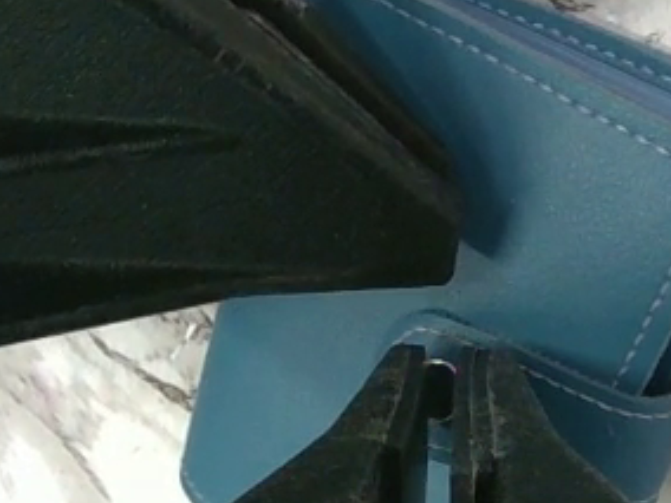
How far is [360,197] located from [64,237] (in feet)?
0.120

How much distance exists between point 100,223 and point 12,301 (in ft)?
0.046

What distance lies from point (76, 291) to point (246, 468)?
6.4 centimetres

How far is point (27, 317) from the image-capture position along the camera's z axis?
0.131 meters

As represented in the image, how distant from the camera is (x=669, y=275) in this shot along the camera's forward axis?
0.131 meters

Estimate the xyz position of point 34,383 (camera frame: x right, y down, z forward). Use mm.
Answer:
(-68, 30, 249)

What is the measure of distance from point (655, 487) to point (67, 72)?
99mm

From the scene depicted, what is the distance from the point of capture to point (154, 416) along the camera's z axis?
0.747 feet

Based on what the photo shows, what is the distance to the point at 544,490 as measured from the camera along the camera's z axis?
8.8 cm

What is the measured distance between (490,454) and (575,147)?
0.053 m

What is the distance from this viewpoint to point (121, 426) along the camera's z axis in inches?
9.26

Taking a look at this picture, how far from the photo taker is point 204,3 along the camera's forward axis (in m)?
0.115

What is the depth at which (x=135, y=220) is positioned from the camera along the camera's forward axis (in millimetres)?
131

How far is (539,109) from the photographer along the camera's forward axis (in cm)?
13.7

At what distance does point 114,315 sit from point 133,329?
9.1 cm

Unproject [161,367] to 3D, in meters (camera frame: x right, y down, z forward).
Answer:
(-0.035, 0.024, 0.222)

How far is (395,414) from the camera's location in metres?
0.113

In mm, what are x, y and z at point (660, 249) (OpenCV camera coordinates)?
(43, 0, 131)
